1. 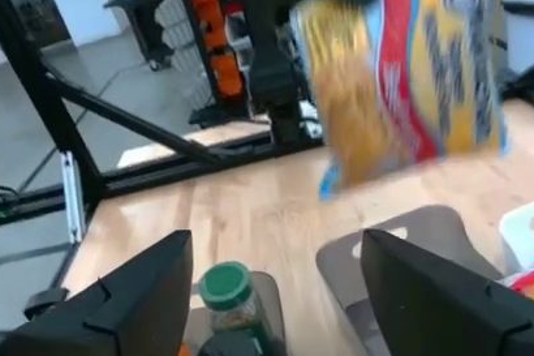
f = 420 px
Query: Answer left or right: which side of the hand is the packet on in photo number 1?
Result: right
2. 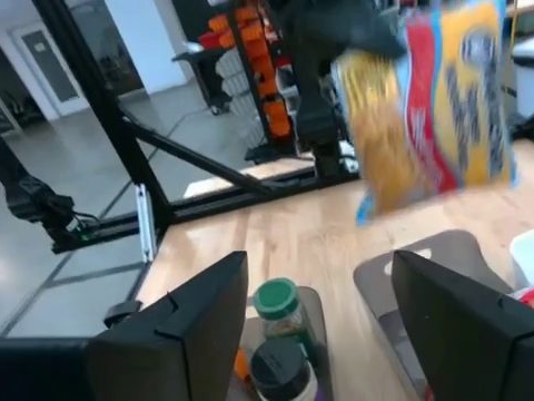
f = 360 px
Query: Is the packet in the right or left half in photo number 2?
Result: right
